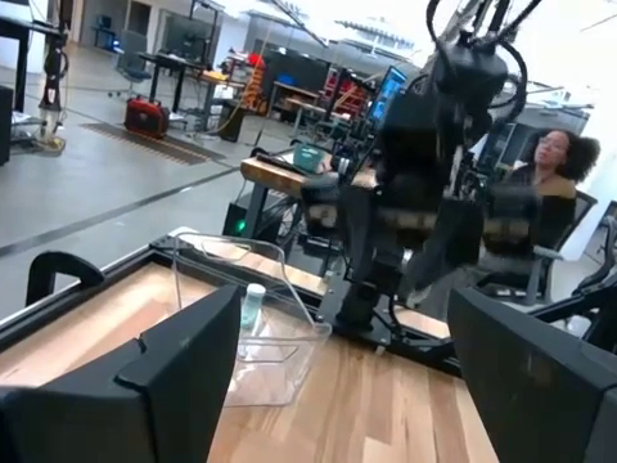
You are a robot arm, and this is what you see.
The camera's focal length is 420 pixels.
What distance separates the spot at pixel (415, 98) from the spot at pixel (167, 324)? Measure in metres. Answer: 0.32 m
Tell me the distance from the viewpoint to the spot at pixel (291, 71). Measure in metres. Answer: 5.04 m
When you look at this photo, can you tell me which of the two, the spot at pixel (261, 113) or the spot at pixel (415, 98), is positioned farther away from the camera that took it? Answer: The spot at pixel (261, 113)
